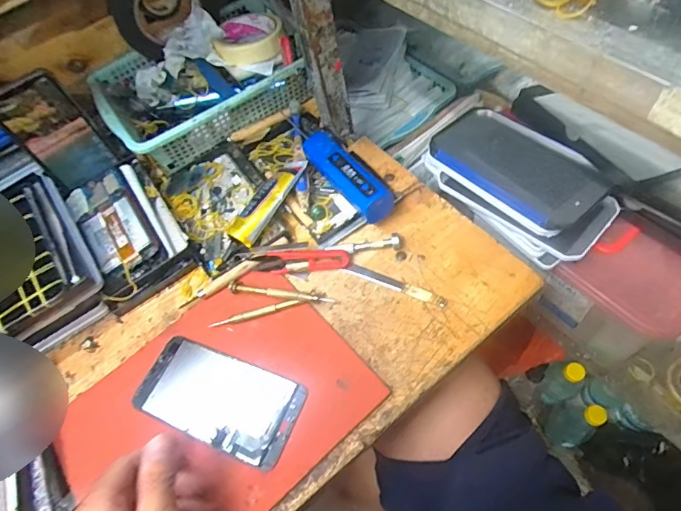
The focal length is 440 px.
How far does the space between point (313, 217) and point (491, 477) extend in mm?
316

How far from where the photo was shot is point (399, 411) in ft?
1.24

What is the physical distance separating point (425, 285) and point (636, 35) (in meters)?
0.26

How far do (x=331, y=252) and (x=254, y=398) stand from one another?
0.601ft

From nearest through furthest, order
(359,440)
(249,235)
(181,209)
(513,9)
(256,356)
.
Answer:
(513,9) → (359,440) → (256,356) → (249,235) → (181,209)

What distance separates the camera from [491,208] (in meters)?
0.47

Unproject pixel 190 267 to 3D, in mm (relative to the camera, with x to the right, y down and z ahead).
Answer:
(-162, 13, 483)

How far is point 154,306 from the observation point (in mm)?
469

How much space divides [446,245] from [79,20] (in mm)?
514

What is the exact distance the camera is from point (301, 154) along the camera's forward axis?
1.694 ft

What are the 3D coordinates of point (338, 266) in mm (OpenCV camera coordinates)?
(-2, 11, 458)

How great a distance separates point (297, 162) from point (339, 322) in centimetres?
19.6

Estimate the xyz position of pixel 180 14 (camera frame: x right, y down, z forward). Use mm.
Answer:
(-202, -306, 565)

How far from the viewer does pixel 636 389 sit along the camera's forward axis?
508mm

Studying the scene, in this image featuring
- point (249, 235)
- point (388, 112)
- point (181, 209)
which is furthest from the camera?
point (388, 112)

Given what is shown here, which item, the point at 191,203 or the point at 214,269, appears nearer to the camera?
the point at 214,269

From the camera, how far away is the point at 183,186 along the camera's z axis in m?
0.54

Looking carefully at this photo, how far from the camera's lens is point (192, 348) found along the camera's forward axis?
1.418 feet

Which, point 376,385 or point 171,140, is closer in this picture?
point 376,385

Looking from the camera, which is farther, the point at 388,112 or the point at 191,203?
the point at 388,112

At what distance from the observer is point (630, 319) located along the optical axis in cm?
41.3

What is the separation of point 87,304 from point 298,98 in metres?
0.34

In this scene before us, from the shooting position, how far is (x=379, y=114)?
0.69 metres
